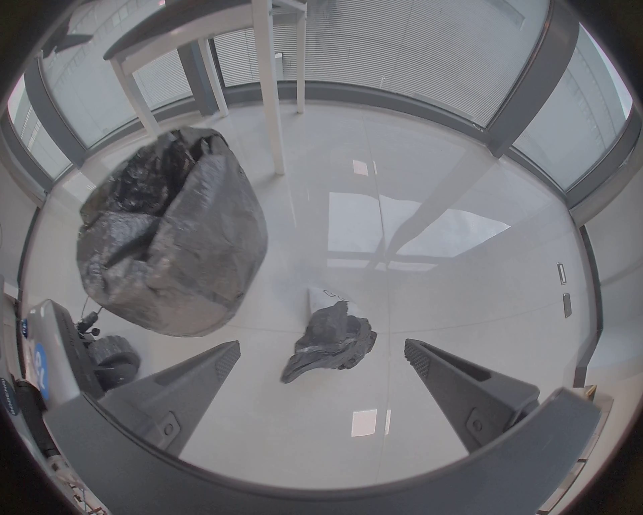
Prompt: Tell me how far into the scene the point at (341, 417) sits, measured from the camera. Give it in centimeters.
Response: 26.1

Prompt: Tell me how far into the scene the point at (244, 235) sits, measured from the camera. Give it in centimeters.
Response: 18.7

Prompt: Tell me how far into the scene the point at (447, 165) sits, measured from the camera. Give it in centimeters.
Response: 51.4

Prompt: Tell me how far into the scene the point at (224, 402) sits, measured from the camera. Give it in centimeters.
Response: 25.4

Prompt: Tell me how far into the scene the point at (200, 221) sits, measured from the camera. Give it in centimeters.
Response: 12.4

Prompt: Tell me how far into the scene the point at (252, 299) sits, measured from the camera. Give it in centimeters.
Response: 33.1

